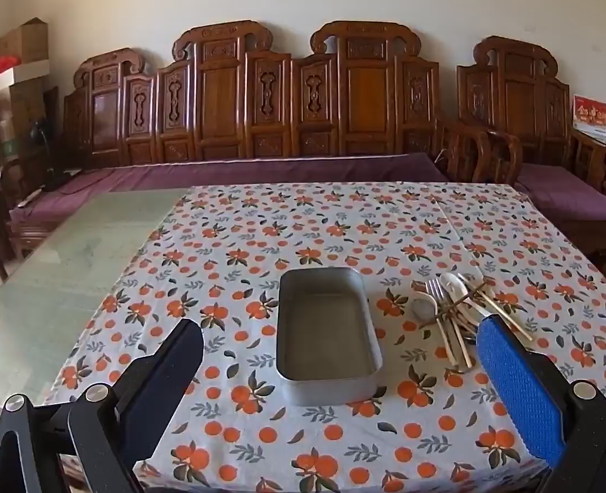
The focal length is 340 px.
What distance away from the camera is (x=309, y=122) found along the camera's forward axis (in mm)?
1509

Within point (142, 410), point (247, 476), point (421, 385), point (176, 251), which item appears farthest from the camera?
point (176, 251)

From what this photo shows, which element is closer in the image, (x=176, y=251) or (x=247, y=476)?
(x=247, y=476)

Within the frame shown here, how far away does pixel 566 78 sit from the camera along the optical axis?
50.56 inches

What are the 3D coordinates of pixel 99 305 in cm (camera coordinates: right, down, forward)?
(-38.0, 11.3, 54.2)

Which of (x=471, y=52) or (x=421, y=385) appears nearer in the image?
(x=421, y=385)

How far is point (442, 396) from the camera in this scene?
368 millimetres

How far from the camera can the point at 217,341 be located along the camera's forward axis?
475 millimetres

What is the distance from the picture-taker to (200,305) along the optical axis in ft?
1.784

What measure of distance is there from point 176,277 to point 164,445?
13.30 inches

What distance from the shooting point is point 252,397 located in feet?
1.287

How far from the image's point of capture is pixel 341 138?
1522 mm

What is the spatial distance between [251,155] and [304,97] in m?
0.372

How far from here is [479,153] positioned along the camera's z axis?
971 millimetres

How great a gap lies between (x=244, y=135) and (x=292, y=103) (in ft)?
0.902

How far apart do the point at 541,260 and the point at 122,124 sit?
1.926m

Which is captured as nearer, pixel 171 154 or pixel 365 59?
pixel 365 59

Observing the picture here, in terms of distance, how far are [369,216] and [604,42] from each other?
2.007m

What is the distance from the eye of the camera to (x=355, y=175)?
4.268 ft

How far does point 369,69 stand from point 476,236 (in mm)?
1086

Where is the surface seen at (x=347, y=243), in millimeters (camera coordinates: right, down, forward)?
(90, -6, 687)

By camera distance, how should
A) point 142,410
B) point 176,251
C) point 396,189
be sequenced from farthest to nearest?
point 396,189 > point 176,251 > point 142,410

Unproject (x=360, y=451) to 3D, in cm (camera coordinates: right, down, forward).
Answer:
(5.6, 22.7, 32.1)
